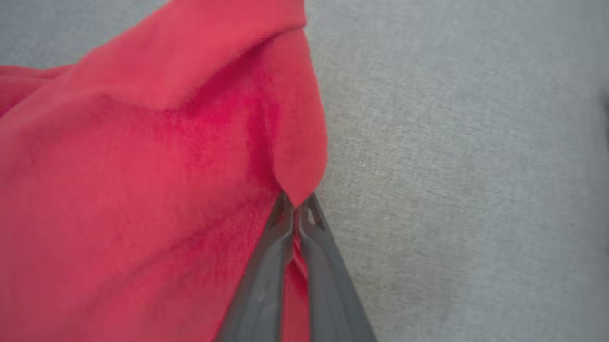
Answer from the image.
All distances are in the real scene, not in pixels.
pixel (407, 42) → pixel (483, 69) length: 2.1 inches
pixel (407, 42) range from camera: 5.8 inches
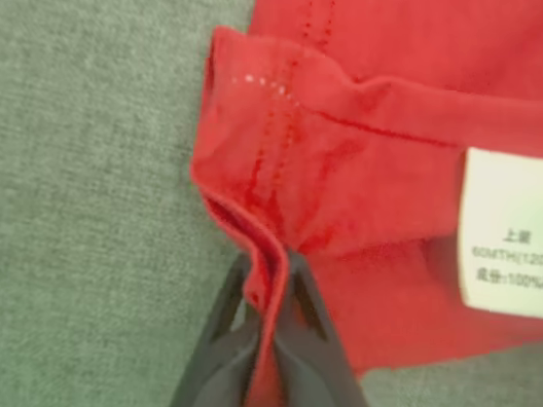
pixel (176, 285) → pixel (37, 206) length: 1.3 inches
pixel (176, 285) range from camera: 4.2 inches
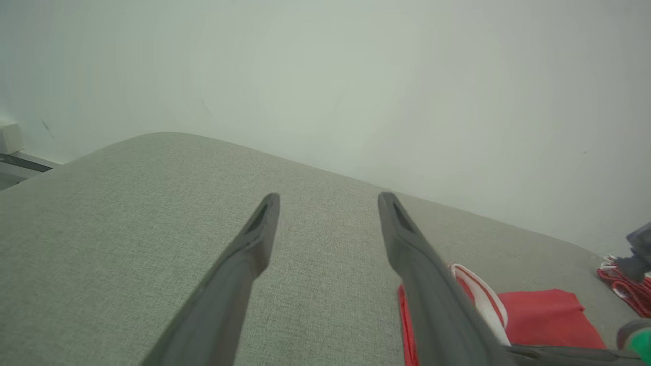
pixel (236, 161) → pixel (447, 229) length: 14.3 inches
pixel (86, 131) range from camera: 25.0 inches
